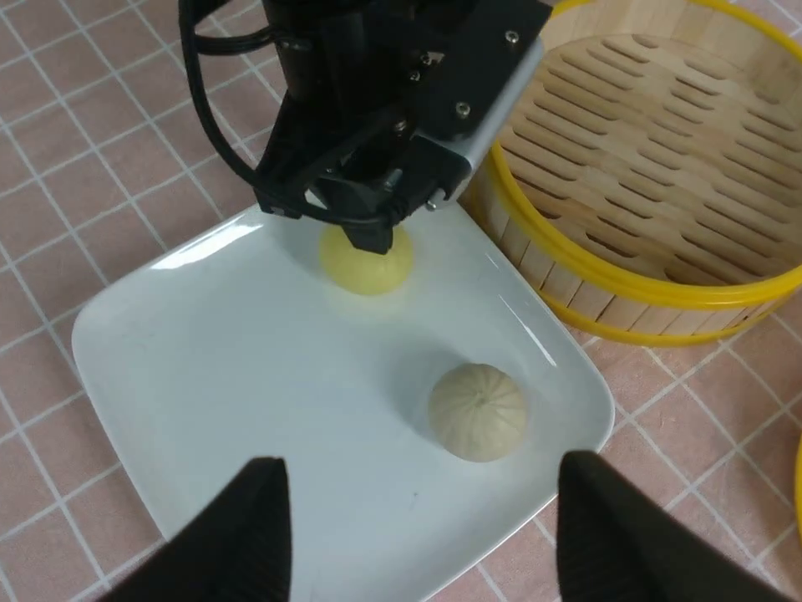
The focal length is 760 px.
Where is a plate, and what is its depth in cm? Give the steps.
Position in the image: (244, 362)
Edges: (153, 518), (518, 275)
Size in the image = sqrt((518 - 153)^2 + (518 - 275)^2) = 438 px
Real size: about 24.6 cm
Distance from the camera = focal length * real size / size in the image = 760 * 24.6 / 438 = 42.7 cm
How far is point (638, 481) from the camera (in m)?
0.423
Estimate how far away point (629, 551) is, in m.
0.087
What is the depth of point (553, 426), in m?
0.425
